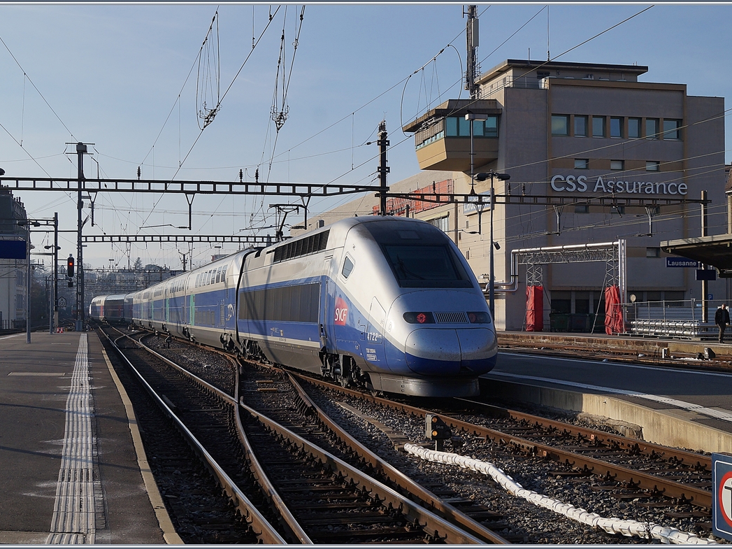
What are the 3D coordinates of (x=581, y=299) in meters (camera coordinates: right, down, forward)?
(13.56, 1.59, 48.52)

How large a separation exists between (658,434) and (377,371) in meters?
4.48

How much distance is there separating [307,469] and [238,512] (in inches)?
76.1

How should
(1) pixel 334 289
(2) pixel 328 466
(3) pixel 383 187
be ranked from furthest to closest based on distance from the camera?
(3) pixel 383 187
(1) pixel 334 289
(2) pixel 328 466

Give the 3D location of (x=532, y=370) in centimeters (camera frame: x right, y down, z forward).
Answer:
(399, 230, 1845)

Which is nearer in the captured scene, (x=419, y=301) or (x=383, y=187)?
(x=419, y=301)

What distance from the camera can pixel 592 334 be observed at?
38614 millimetres

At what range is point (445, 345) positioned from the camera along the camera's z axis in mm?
11844

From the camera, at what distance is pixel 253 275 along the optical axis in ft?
71.2

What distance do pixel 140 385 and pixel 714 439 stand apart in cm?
1320

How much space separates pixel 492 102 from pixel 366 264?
120 ft

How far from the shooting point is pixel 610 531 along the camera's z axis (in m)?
6.25

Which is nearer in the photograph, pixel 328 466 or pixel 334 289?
pixel 328 466

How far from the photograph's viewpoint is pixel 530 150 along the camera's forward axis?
155 ft

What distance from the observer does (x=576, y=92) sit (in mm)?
48201

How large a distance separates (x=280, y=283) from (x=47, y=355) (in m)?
11.1

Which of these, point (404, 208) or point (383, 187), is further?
point (404, 208)

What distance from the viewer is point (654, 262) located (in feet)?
158

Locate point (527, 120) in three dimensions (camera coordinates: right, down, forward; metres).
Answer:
(9.94, -9.47, 47.33)

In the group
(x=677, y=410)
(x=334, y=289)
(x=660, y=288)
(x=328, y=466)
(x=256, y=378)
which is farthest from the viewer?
(x=660, y=288)

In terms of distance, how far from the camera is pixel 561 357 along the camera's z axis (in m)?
23.6

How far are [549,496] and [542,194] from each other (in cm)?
4219

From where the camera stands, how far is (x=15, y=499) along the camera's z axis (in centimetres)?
677
